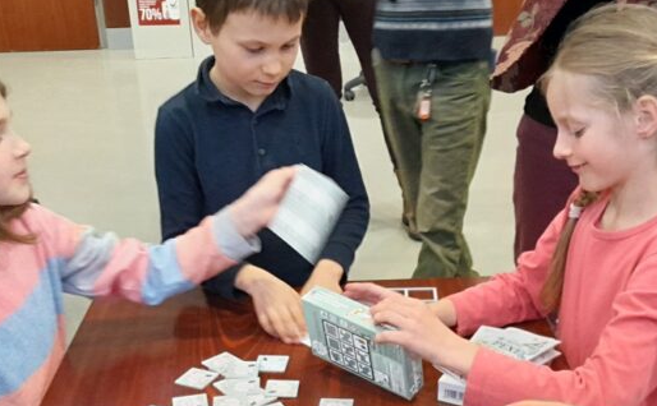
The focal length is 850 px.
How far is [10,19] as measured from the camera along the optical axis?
5979 mm

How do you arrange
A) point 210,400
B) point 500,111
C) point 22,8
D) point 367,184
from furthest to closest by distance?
point 22,8
point 500,111
point 367,184
point 210,400

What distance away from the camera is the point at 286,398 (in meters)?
1.22

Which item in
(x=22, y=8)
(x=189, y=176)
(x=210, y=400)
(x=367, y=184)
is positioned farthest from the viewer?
(x=22, y=8)

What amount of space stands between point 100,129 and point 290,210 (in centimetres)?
351

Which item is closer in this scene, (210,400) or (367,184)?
(210,400)

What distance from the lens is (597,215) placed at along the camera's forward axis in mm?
1378

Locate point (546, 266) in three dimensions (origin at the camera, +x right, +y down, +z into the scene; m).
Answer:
(0.38, 0.11, 1.46)

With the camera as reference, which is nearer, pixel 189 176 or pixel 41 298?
pixel 41 298

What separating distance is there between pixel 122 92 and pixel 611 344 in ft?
14.5

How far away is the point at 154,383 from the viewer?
4.17 ft

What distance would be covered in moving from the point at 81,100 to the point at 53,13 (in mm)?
1185

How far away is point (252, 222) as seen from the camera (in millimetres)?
1459

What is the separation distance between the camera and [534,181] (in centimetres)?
199

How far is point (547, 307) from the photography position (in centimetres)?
143

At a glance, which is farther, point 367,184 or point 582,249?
point 367,184

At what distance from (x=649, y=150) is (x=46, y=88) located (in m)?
4.63

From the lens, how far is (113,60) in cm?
580

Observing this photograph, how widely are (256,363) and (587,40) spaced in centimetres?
72

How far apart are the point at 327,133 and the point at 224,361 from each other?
637 mm

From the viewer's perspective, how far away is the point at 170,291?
1467 millimetres

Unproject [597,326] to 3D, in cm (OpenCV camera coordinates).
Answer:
(43, 20, 132)

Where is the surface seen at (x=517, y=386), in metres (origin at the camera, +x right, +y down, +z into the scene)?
(0.26, 0.25, 1.15)
